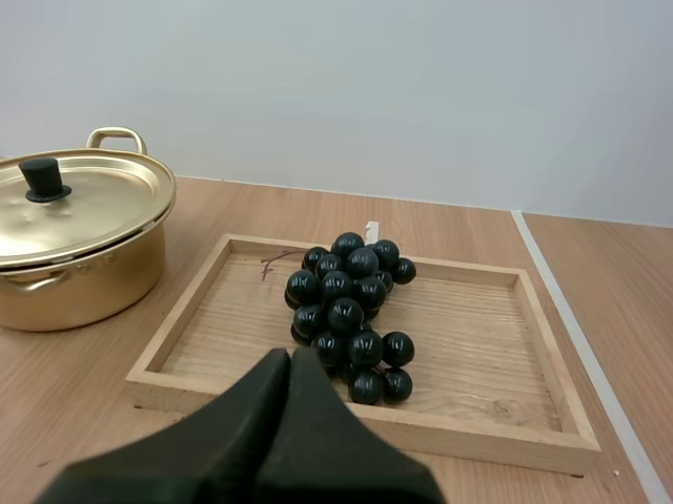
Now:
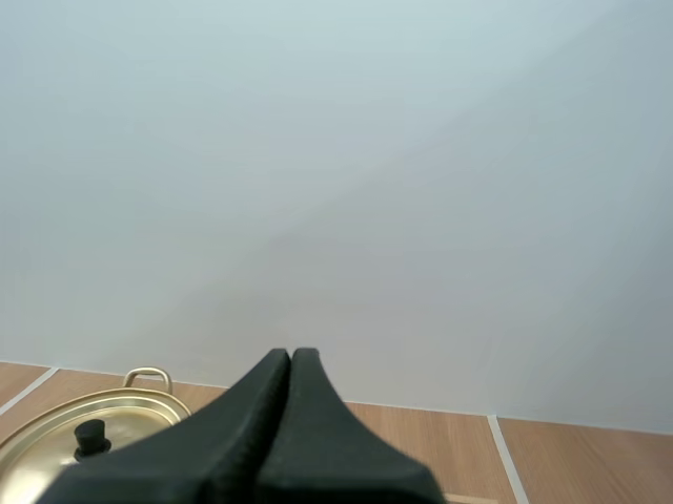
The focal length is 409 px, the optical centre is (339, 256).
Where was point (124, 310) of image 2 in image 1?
[85, 80]
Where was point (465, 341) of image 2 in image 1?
[498, 116]
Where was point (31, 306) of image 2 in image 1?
out of view
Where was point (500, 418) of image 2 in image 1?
[525, 213]
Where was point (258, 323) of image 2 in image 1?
[248, 95]
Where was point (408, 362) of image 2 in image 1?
[427, 144]
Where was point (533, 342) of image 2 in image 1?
[580, 117]
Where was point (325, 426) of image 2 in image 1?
on the gripper
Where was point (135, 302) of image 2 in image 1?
[96, 69]
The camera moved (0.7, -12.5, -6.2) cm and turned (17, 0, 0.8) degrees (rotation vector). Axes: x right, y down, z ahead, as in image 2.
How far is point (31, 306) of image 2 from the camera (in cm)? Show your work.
In image 1: out of view, so can't triangulate
Depth ≈ 56.0 cm
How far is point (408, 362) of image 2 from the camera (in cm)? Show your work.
In image 1: (427, 144)
Lens distortion: small
Corrected for the turn = (427, 144) rotated by (-17, 0, -0.8) degrees = (423, 267)
Shift in y = 267 − 362 = -95 px
Pixels from centre = 267 − 256 = 11 px
Depth = (focal length × move down − pixels from centre × move ahead) ÷ shift = (409 × (-12.5) − 11 × (-6.2)) ÷ (-95) = (-5112.5 − (-68.2)) ÷ (-95) = -5044.3 ÷ (-95) = 53.1 cm
